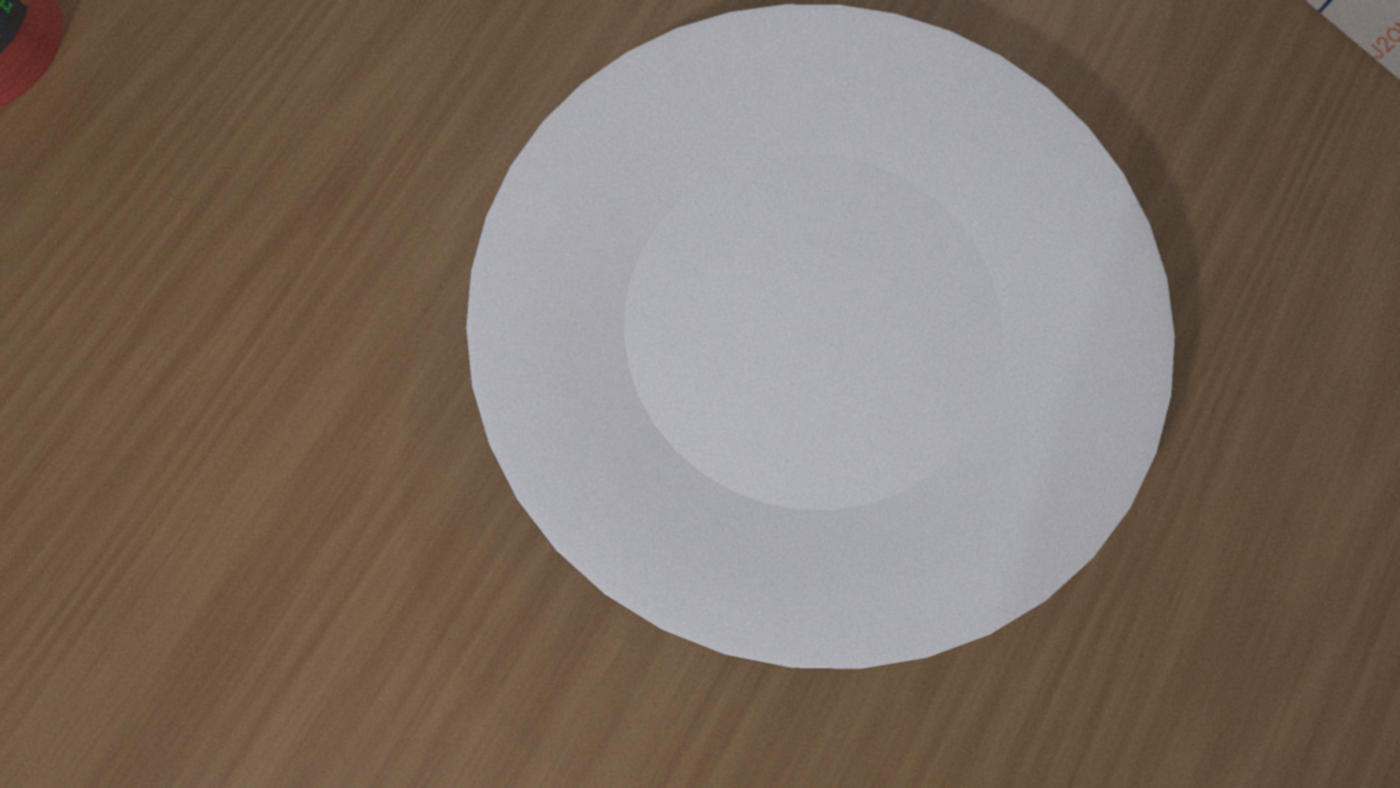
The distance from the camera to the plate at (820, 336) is 10.3 in.
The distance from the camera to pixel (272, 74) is 11.4 in.
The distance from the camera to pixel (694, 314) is 10.4 in.
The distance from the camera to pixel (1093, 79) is 11.3 in.
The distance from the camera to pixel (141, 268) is 10.7 in.
